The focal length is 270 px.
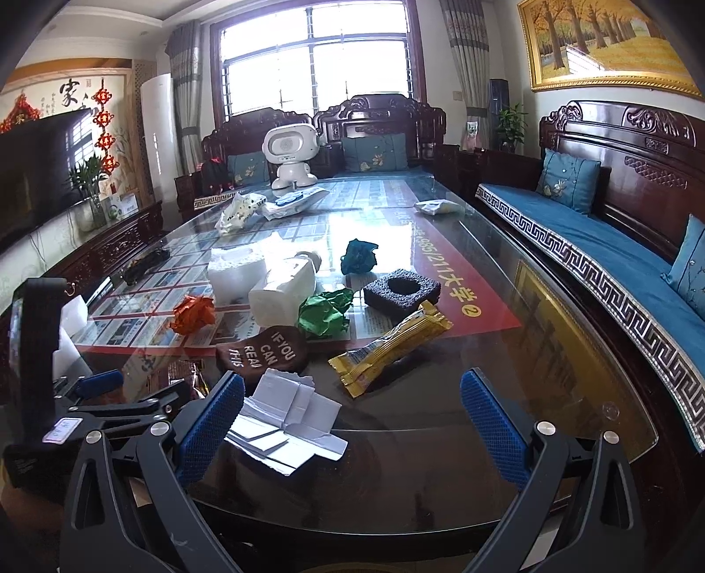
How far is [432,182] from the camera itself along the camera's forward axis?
3.493ft

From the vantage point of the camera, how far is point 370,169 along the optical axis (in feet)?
6.495

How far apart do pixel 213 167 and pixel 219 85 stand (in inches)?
41.07

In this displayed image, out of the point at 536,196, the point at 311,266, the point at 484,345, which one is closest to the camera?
the point at 484,345

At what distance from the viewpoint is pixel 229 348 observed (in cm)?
24.7

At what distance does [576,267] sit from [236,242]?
977 mm

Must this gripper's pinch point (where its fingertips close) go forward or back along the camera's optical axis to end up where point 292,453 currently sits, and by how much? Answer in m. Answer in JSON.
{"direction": "forward", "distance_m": 0.027}

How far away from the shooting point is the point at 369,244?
39.7 centimetres

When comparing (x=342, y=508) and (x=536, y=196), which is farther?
(x=536, y=196)

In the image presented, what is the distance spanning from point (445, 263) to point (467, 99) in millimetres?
2315

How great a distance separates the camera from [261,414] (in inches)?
7.47

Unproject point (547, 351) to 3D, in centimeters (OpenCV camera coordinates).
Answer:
(21.1, 5.9, 22.9)

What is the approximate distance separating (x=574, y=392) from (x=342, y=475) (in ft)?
0.728

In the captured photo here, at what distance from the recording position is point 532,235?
0.899m

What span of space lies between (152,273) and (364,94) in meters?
2.188

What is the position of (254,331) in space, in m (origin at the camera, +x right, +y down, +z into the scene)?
(-0.113, 0.042, 0.300)

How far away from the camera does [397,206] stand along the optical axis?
0.718 meters

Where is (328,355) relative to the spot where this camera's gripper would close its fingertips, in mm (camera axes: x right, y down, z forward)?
(-23, 22, 133)

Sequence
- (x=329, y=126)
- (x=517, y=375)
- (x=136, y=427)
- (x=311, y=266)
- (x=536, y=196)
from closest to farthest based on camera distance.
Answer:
(x=136, y=427) → (x=517, y=375) → (x=311, y=266) → (x=536, y=196) → (x=329, y=126)

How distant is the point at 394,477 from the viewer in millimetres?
154

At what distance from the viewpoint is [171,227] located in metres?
1.916

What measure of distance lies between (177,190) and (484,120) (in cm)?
265.1

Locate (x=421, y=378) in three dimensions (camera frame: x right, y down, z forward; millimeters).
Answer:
(63, 73, 228)

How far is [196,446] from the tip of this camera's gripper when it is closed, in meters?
0.082

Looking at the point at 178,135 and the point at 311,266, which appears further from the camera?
the point at 178,135

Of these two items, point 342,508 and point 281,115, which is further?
point 281,115

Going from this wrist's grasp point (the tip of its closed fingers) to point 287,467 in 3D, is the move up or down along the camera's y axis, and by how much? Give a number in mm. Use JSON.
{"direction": "down", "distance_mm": 69}
